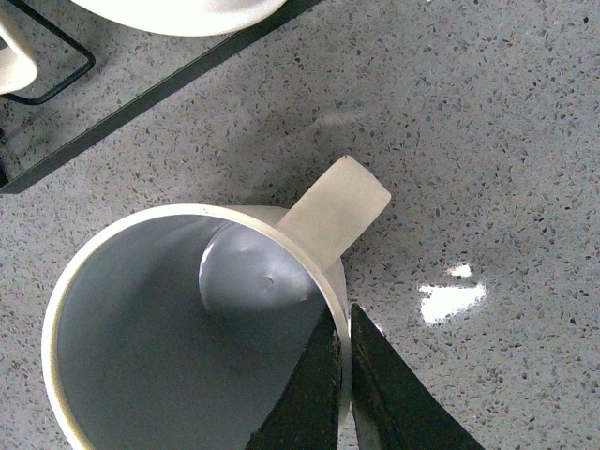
the spot at pixel 495,288 range from camera = 17.1 centimeters
the spot at pixel 382,227 depth (from camera) = 17.8 centimeters
the spot at pixel 381,397 distance from viewpoint = 6.7 centimeters
the spot at pixel 551,282 depth (from camera) = 16.6 centimeters
depth at the spot at pixel 560,397 = 16.9 centimeters
the spot at pixel 564,268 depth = 16.5 centimeters
3D distance between the spot at pixel 551,282 and the spot at pixel 382,227 = 7.9 centimeters
Distance (the spot at pixel 564,268, the spot at pixel 495,288) = 3.0 centimeters
